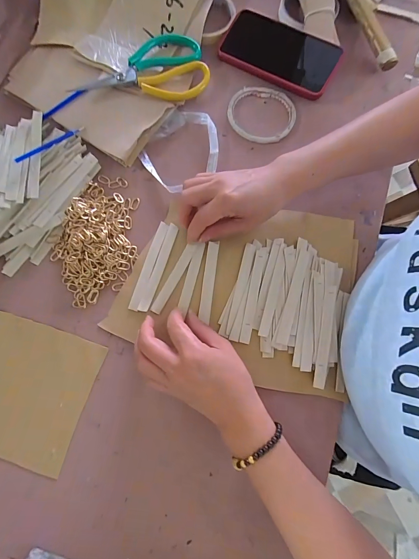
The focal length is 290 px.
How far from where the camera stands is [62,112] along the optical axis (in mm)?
372

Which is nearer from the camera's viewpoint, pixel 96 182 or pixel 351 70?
pixel 96 182

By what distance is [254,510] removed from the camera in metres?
0.329

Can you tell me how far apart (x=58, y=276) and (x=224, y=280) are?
0.688ft

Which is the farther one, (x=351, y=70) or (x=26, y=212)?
(x=351, y=70)

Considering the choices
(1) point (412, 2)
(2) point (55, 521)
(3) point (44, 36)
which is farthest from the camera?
(1) point (412, 2)

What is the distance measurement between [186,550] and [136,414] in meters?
0.143

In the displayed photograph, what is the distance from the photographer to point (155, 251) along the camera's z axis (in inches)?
14.33

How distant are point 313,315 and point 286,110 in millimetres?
286

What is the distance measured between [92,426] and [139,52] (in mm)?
484

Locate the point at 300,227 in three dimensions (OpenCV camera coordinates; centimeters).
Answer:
(11.7, -6.8, 37.6)

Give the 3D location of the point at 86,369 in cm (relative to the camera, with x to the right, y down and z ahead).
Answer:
(-14.7, 10.6, 34.1)

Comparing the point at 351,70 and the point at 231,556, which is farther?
the point at 351,70

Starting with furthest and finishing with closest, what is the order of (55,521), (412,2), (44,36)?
(412,2) > (44,36) > (55,521)

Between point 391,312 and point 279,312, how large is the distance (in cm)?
12.4

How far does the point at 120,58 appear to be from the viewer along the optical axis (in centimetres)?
38.8

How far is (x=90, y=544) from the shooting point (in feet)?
1.026

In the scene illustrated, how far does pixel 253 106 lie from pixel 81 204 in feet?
0.911

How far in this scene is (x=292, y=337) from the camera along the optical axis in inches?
13.57

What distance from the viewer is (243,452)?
0.279m

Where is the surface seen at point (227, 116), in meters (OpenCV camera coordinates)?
(0.024, -0.229, 0.396)

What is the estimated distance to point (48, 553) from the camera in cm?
30.6

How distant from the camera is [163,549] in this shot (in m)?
0.315
